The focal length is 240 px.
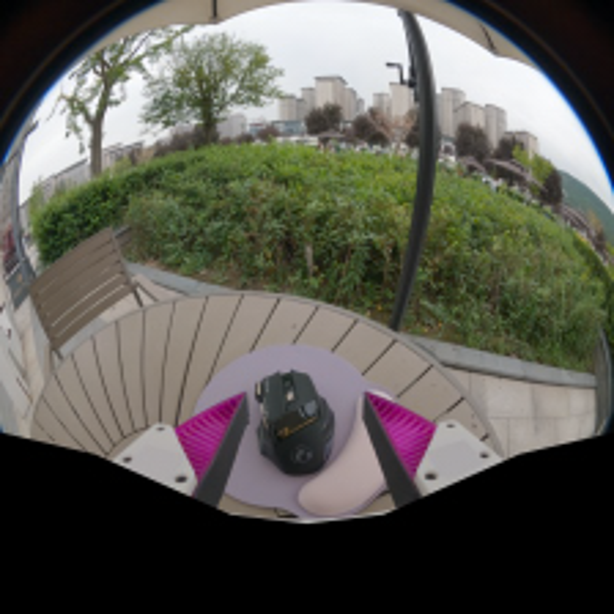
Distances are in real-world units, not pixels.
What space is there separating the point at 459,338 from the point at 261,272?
4.847 feet

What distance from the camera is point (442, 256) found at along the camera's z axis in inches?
49.95

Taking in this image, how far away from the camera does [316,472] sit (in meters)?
0.200

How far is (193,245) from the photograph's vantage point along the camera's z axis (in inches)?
79.43

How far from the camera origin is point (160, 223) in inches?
73.64

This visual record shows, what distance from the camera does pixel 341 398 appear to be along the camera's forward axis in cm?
27.3

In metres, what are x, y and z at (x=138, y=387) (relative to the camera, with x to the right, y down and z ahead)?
(-0.247, 0.119, 0.269)

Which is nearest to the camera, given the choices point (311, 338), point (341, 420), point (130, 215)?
point (341, 420)

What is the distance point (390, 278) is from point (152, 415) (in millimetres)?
1433

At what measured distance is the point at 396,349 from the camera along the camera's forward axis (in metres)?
0.339

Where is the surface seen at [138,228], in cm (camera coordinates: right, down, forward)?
(-183.6, -84.0, 201.9)

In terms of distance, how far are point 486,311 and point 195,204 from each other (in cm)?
265.0

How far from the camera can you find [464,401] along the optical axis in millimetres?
253

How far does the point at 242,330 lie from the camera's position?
371mm

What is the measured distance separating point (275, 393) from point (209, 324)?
0.635 feet

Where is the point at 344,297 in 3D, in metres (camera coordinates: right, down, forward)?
(0.240, -0.058, 1.565)

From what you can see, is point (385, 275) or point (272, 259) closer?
point (385, 275)

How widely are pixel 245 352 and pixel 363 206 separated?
4.083ft

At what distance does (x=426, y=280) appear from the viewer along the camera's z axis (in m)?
1.367

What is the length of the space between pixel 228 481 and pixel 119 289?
874mm

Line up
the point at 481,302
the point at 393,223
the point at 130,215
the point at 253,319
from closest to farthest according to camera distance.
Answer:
the point at 253,319 → the point at 393,223 → the point at 481,302 → the point at 130,215

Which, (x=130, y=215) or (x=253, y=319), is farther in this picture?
(x=130, y=215)

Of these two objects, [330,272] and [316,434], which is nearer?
[316,434]
